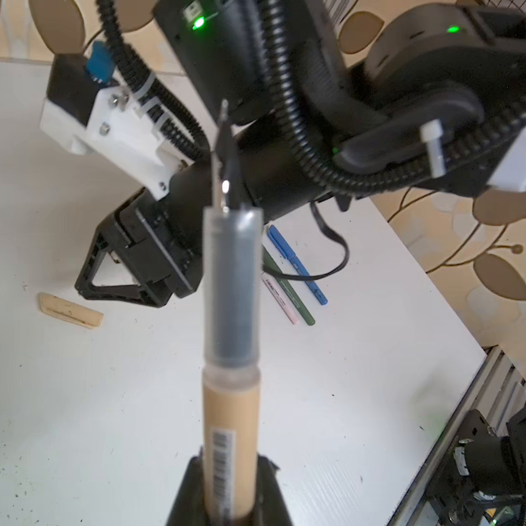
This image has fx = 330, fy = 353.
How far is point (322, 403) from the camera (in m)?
0.403
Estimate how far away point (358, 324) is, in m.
0.498
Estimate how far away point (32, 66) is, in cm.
45.3
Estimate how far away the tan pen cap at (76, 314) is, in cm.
30.0
